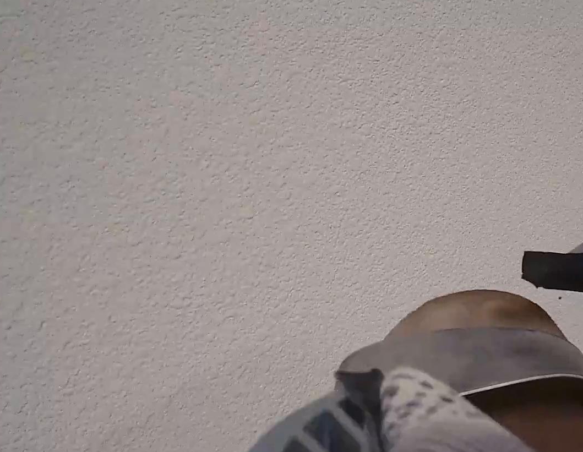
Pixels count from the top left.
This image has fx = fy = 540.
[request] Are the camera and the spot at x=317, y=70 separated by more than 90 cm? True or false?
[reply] False
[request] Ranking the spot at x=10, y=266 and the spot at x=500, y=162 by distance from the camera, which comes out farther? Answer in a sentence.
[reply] Measured from the camera, the farther of the spot at x=10, y=266 and the spot at x=500, y=162 is the spot at x=500, y=162.
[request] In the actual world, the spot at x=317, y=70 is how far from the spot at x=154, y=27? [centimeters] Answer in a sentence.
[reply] The 3D distance between the spot at x=317, y=70 and the spot at x=154, y=27 comes to 10.3 cm.
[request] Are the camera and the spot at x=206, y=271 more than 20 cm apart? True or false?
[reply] True
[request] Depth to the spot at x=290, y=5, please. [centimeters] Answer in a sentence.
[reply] Judging by eye, the spot at x=290, y=5 is 34.1 cm from the camera.
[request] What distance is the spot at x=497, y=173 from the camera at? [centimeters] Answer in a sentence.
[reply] The spot at x=497, y=173 has a depth from the camera of 42.2 cm.
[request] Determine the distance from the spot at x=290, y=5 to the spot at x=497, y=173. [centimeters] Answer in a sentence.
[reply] The 3D distance between the spot at x=290, y=5 and the spot at x=497, y=173 comes to 21.1 cm.
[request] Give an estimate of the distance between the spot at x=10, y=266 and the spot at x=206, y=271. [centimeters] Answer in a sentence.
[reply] Measured point to point, the spot at x=10, y=266 and the spot at x=206, y=271 are 10.5 cm apart.
